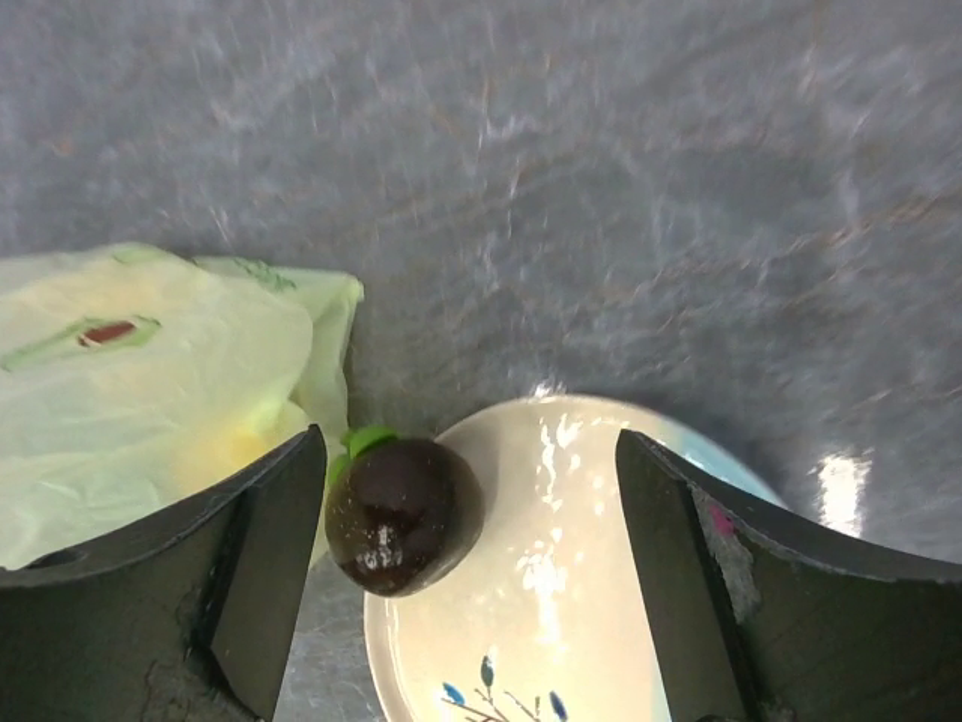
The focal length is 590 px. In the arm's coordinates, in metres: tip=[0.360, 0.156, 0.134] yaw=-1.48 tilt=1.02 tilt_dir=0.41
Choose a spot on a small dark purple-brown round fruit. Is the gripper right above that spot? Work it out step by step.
Small dark purple-brown round fruit: at (406, 504)
Where the gripper would land: (590, 429)
Offset right in the image ≈ -0.057 m
Offset up in the image ≈ -0.027 m
Image right, in the arm's axes = (cos(yaw), sin(yaw)) = (cos(-1.48), sin(-1.48)) = (0.091, -0.996)
Image up, in the arm's axes = (-sin(yaw), cos(yaw)) = (0.996, 0.091)
Move = offset right × image right + offset up × image up = -0.057 × (0.091, -0.996) + (-0.027) × (0.996, 0.091) = (-0.032, 0.054) m
Goal = tip + move = (0.360, 0.156) + (-0.032, 0.054) = (0.328, 0.210) m
Distance to move = √((-0.032)² + 0.054²) = 0.063 m
Lined up (within 0.02 m)? 0.063 ≥ 0.02, so no
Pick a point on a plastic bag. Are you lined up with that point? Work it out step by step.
Plastic bag: at (158, 369)
Where the gripper would land: (590, 429)
Offset right in the image ≈ -0.136 m
Offset up in the image ≈ 0.024 m
Image right, in the arm's axes = (cos(yaw), sin(yaw)) = (cos(-1.48), sin(-1.48)) = (0.091, -0.996)
Image up, in the arm's axes = (-sin(yaw), cos(yaw)) = (0.996, 0.091)
Move = offset right × image right + offset up × image up = -0.136 × (0.091, -0.996) + 0.024 × (0.996, 0.091) = (0.012, 0.138) m
Goal = tip + move = (0.360, 0.156) + (0.012, 0.138) = (0.372, 0.294) m
Distance to move = √(0.012² + 0.138²) = 0.139 m
Lined up (within 0.02 m)? 0.139 ≥ 0.02, so no
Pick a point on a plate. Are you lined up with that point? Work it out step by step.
Plate: at (532, 632)
Where the gripper would land: (590, 429)
Offset right in the image ≈ -0.029 m
Offset up in the image ≈ -0.090 m
Image right, in the arm's axes = (cos(yaw), sin(yaw)) = (cos(-1.48), sin(-1.48)) = (0.091, -0.996)
Image up, in the arm's axes = (-sin(yaw), cos(yaw)) = (0.996, 0.091)
Move = offset right × image right + offset up × image up = -0.029 × (0.091, -0.996) + (-0.090) × (0.996, 0.091) = (-0.092, 0.021) m
Goal = tip + move = (0.360, 0.156) + (-0.092, 0.021) = (0.268, 0.177) m
Distance to move = √((-0.092)² + 0.021²) = 0.094 m
Lined up (within 0.02 m)? 0.094 ≥ 0.02, so no
